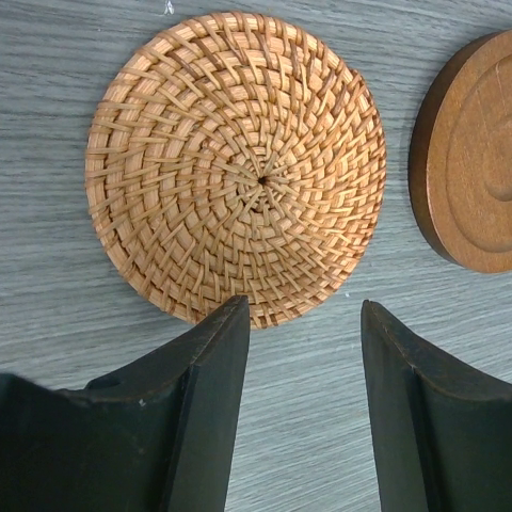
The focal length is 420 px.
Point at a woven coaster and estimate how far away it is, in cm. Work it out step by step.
Pixel: (237, 148)
Endpoints: (87, 157), (383, 181)
Span in the image = √((383 − 87)² + (181 − 157)²) = 297 px
Actual span ≈ 10.4 cm
Distance from the camera = focal length × actual span ÷ span in the image = 420 × 10.4 ÷ 297 = 14.7 cm
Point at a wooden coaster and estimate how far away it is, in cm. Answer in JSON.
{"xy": [502, 136], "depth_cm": 19.0}
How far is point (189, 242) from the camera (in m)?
0.14
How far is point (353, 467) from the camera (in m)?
0.21
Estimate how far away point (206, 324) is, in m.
0.11
